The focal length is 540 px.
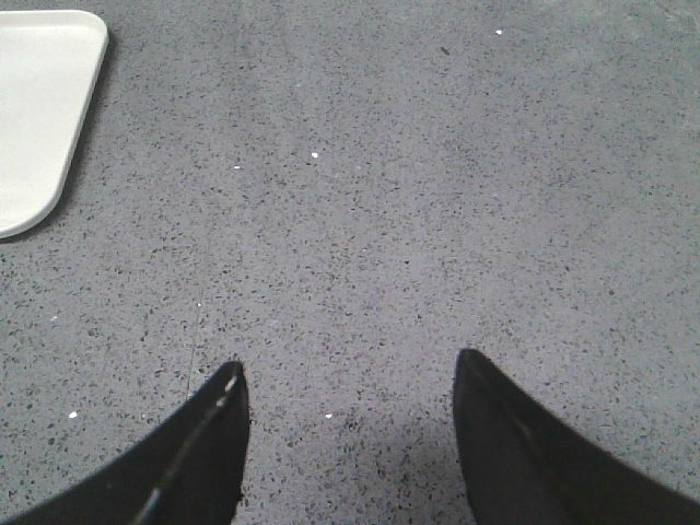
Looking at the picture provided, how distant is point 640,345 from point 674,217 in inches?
3.96

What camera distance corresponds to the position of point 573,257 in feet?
1.07

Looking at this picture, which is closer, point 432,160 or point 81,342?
point 81,342

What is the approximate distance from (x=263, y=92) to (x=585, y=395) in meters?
0.29

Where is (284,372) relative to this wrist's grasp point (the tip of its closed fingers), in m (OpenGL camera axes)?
(-0.035, -0.032, -0.166)

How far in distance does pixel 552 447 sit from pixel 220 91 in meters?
0.38

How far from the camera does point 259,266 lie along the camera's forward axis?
1.046 feet

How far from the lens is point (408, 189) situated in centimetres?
35.4

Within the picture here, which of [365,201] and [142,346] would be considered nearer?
[142,346]

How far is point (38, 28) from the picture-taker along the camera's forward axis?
0.44 meters

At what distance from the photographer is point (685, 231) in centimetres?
33.9

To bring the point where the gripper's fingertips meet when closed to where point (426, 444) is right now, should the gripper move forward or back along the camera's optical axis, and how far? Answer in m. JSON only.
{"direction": "forward", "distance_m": 0.147}

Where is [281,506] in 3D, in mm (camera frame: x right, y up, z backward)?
(-30, -117, -247)

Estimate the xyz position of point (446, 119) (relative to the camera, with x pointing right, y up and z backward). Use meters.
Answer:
(0.073, 0.094, -0.392)

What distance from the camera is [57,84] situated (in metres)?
0.40

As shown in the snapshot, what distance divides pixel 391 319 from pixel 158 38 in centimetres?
30.6

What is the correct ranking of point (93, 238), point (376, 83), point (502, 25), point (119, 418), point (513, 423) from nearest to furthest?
1. point (513, 423)
2. point (119, 418)
3. point (93, 238)
4. point (376, 83)
5. point (502, 25)

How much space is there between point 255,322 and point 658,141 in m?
0.31

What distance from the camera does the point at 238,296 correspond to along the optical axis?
0.31 meters

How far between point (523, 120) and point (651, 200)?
10.1 centimetres

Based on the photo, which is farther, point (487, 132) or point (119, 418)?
point (487, 132)

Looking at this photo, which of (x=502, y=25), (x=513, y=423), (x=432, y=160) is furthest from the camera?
(x=502, y=25)

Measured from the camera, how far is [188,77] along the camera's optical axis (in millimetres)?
412

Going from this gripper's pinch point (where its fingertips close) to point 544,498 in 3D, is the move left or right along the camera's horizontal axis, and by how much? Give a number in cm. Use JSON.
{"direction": "right", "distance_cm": 2.2}

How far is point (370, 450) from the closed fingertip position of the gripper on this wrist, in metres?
0.16

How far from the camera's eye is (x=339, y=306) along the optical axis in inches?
12.00

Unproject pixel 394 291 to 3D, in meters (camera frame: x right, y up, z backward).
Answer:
(0.027, -0.024, -0.311)
